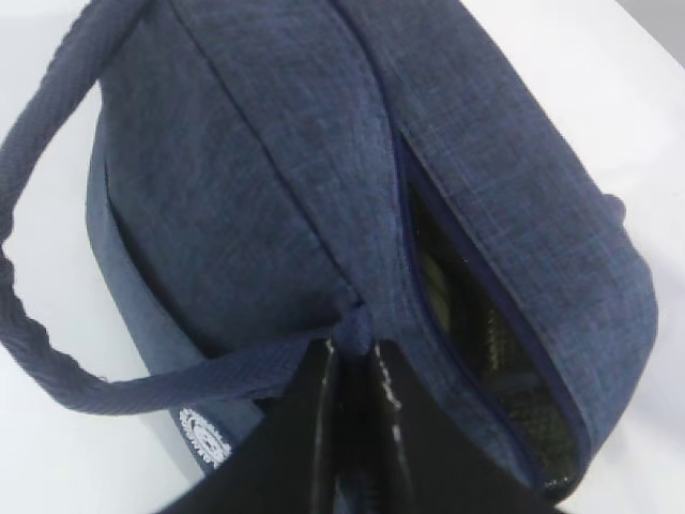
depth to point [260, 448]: 7.5 cm.
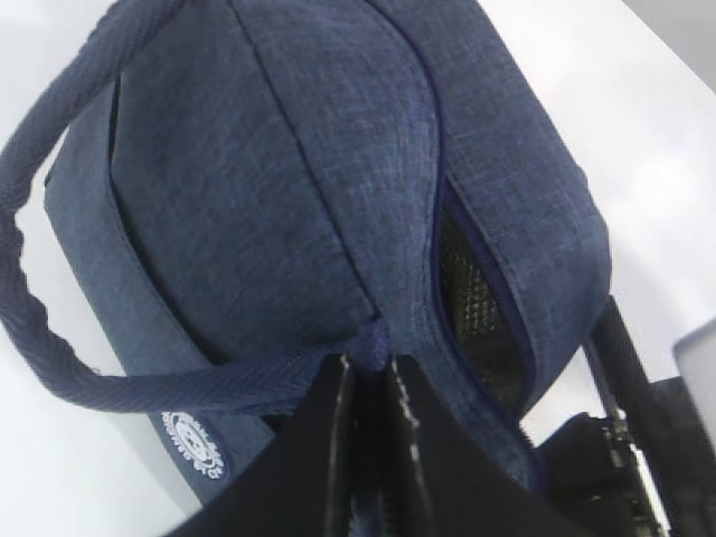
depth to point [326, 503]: 6.7 cm.
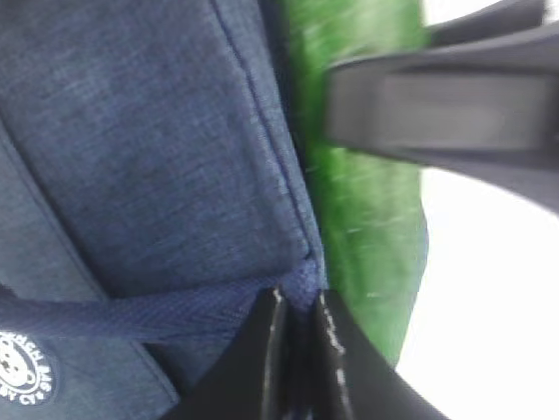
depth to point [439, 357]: 40.1 cm.
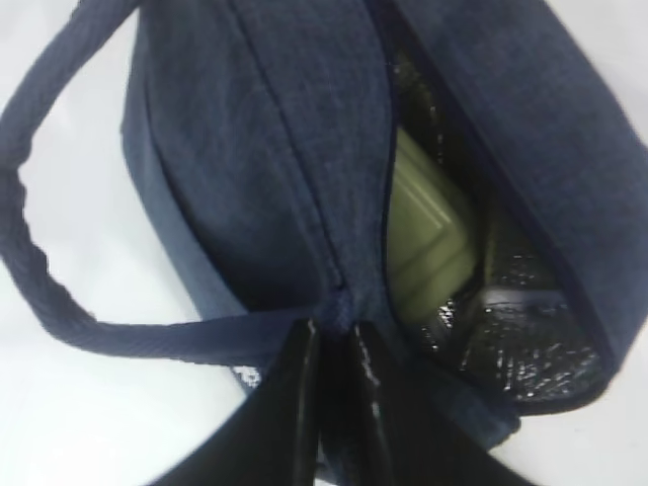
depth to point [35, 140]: 27.0 cm.
